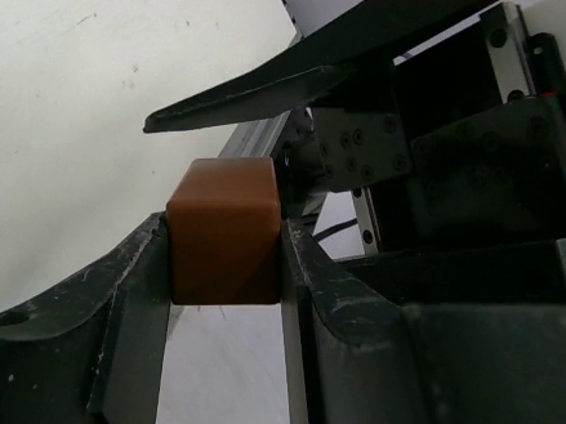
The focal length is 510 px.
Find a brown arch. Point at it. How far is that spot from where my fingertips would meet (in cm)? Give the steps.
Where the fingertips would meet: pixel (227, 228), depth: about 14.9 cm
Brown arch: pixel (223, 248), depth: about 13.4 cm
Ahead = object depth - fingertip depth = 13.4 - 14.9 = -1.5 cm
Right of the fingertips: about 0.0 cm
Down from the fingertips: about 0.4 cm
Distance = sqrt(ahead^2 + right^2 + down^2) = sqrt((-1.5)^2 + 0.0^2 + 0.4^2) = 1.6 cm
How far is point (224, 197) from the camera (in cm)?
13.4
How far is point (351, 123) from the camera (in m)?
0.20
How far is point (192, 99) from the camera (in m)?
0.18
